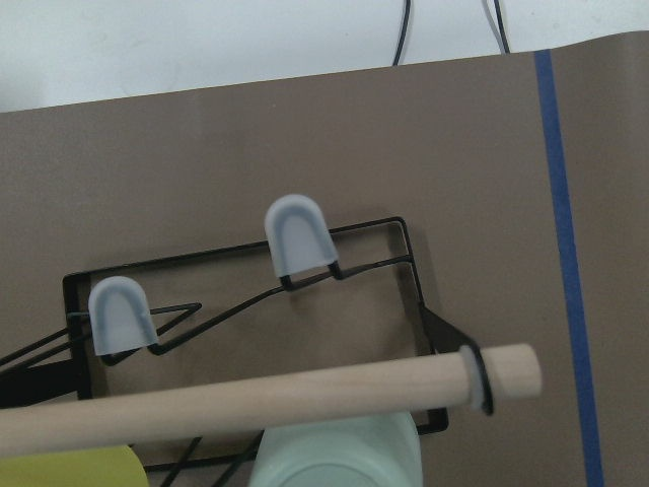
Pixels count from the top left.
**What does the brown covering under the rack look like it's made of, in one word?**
Paper

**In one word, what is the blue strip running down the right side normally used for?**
Marking

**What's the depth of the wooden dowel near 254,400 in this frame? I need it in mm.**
129 mm.

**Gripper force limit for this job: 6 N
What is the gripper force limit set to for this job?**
6 N

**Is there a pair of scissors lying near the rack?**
No, there isn't

